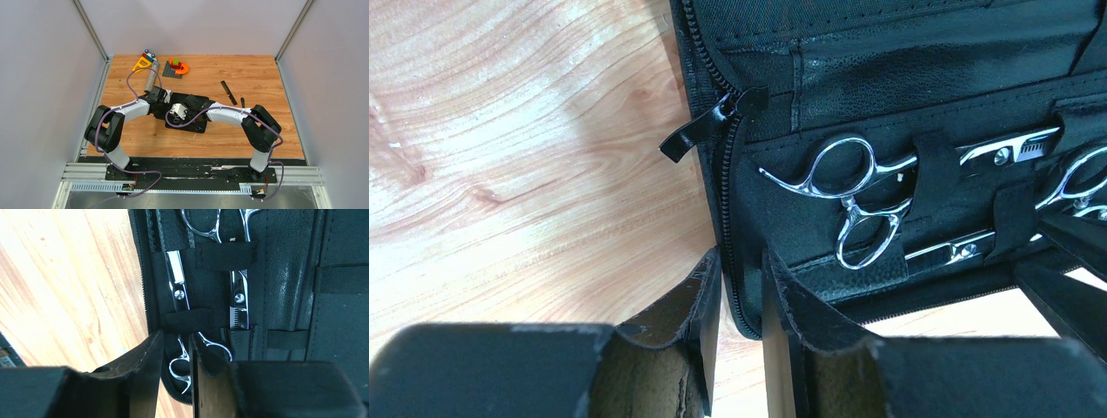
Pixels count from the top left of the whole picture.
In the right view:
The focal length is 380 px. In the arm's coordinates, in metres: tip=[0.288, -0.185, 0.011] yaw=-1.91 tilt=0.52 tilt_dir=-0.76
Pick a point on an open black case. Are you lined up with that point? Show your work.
Open black case: at (892, 70)
Where the gripper would land: (740, 256)
Offset right in the picture: about 0.050 m
Offset up in the picture: about 0.069 m
Picture right, in the arm's axes = (cos(yaw), sin(yaw)) = (cos(-1.91), sin(-1.91)) = (-0.333, -0.943)
Picture up, in the arm's axes = (-sin(yaw), cos(yaw)) = (0.943, -0.333)
Move = offset right * picture right + offset up * picture up = 0.050 * (-0.333, -0.943) + 0.069 * (0.943, -0.333) = (0.048, -0.070) m
New position = tip + move = (0.288, -0.185) + (0.048, -0.070) = (0.336, -0.255) m
Length of the move = sqrt(0.048^2 + (-0.070)^2) = 0.085 m
Lined up (within 0.02 m)? 0.085 >= 0.02, so no
